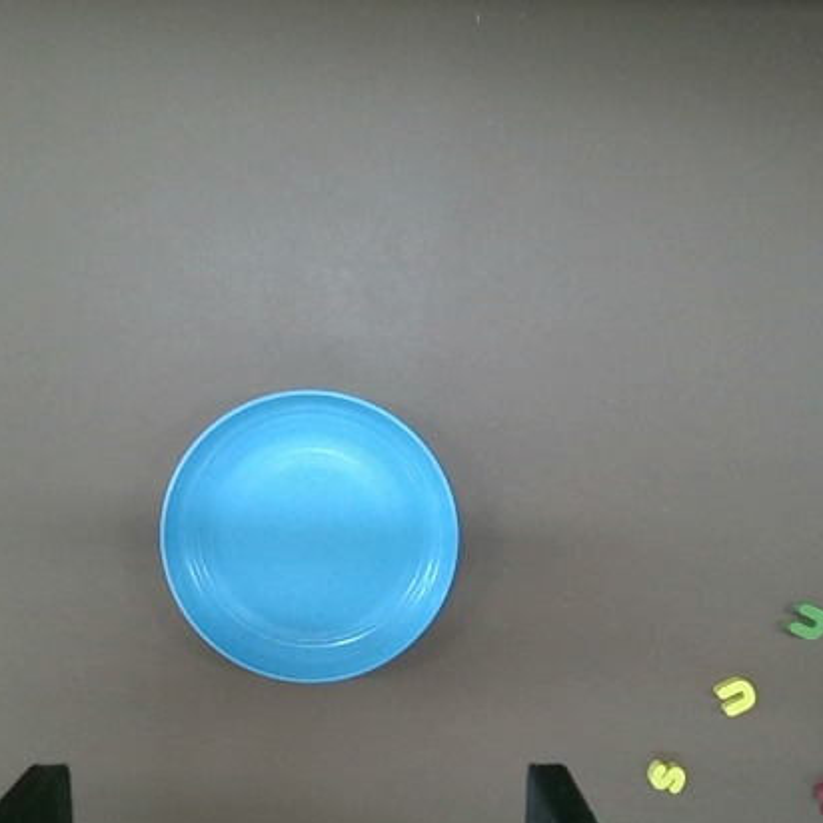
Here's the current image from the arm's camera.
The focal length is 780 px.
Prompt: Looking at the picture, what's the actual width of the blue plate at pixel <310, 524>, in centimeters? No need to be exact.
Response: About 20 cm.

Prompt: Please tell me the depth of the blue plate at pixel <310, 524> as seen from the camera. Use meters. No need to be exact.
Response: About 0.53 m.

